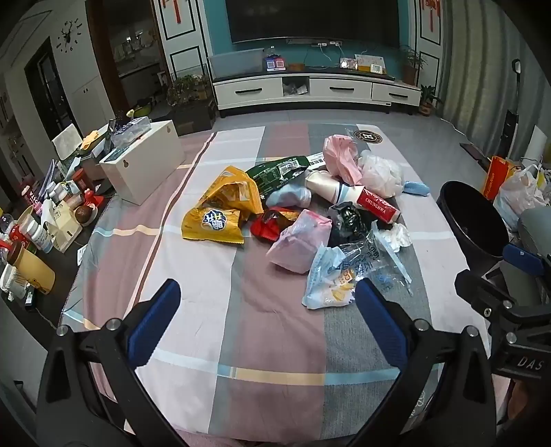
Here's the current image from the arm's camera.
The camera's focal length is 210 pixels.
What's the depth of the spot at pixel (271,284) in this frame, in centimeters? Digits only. 27
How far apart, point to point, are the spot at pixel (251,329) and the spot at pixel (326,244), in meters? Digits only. 0.14
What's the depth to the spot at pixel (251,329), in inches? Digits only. 9
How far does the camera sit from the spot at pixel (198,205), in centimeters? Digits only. 29
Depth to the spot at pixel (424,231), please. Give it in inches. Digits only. 11
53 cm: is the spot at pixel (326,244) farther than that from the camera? No.
